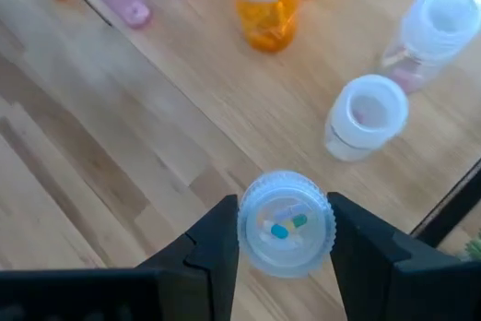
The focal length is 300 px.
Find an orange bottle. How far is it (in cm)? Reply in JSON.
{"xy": [265, 5], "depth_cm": 16.4}
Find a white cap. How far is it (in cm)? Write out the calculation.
Pixel: (369, 113)
Opposite edges: (342, 139), (397, 84)
Size in pixels = √((397 − 342)² + (139 − 84)²) = 78 px
Real size ≈ 3.4 cm
Distance from the camera = focal length × real size / size in pixels = 300 × 3.4 / 78 = 13.1 cm
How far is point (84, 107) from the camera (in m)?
0.377
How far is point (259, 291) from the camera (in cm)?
32.5
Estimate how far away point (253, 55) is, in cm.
21.0
